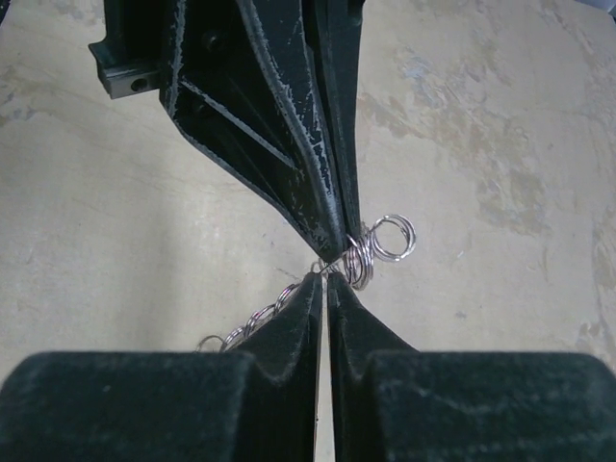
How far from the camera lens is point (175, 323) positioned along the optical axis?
27.1 cm

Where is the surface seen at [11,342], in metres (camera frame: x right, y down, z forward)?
(-0.170, 0.064, 0.245)

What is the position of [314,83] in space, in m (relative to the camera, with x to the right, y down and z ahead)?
(0.002, -0.043, 0.121)

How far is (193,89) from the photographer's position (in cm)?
13.8

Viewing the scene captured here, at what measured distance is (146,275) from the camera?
0.279 metres

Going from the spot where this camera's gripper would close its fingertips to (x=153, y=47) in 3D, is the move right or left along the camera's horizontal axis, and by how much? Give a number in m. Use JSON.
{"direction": "left", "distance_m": 0.059}

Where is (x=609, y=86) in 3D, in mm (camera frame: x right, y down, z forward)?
(388, -187, 516)

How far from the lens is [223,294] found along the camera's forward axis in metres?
0.286

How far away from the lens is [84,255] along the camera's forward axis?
0.900 ft

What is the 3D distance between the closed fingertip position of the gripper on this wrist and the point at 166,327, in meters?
0.159

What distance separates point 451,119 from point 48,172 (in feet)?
1.146

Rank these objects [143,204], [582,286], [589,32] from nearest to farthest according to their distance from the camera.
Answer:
[143,204]
[582,286]
[589,32]

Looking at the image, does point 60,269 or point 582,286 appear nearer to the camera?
point 60,269

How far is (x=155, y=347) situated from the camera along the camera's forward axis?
0.860 feet

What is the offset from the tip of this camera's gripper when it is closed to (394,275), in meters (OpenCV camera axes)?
(0.062, 0.017, 0.176)

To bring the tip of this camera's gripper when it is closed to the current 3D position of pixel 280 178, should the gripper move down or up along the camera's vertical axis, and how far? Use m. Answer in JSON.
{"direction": "up", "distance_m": 0.036}

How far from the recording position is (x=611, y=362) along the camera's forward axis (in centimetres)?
34.4

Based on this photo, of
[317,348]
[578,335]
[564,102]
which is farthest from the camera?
[564,102]

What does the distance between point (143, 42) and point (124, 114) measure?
201 millimetres

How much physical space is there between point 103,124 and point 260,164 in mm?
218

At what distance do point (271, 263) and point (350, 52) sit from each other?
0.196m

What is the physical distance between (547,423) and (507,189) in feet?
1.341

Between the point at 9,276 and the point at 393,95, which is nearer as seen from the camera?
the point at 9,276

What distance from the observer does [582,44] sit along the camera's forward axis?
0.539 m

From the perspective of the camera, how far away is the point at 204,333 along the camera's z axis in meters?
0.273

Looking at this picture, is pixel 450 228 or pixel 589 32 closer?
pixel 450 228

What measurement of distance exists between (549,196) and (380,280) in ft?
0.710
